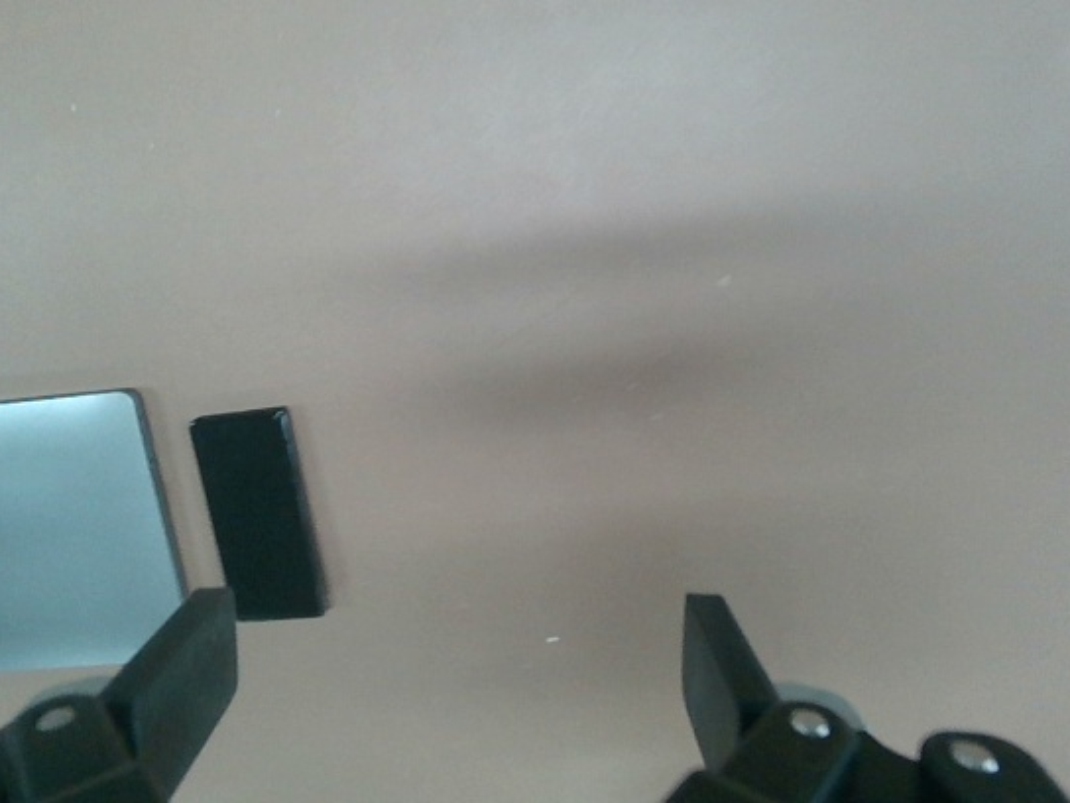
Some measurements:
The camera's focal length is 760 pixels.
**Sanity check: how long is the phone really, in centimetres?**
roughly 15.9 centimetres

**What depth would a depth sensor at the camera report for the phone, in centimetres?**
roughly 54.3 centimetres

